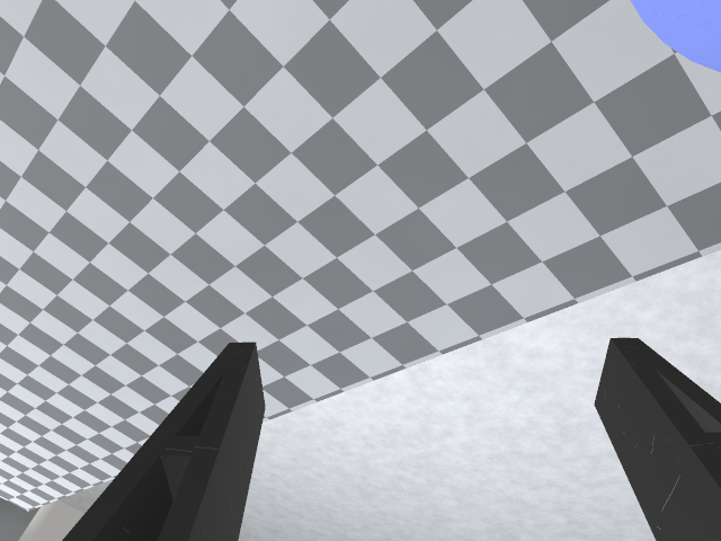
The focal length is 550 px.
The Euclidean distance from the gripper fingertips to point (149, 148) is 23.1 centimetres.
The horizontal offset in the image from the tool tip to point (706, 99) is 11.2 centimetres right.
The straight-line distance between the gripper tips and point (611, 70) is 15.8 centimetres.
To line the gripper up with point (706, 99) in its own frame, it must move 2.1 centimetres up.
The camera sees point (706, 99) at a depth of 20.1 centimetres.
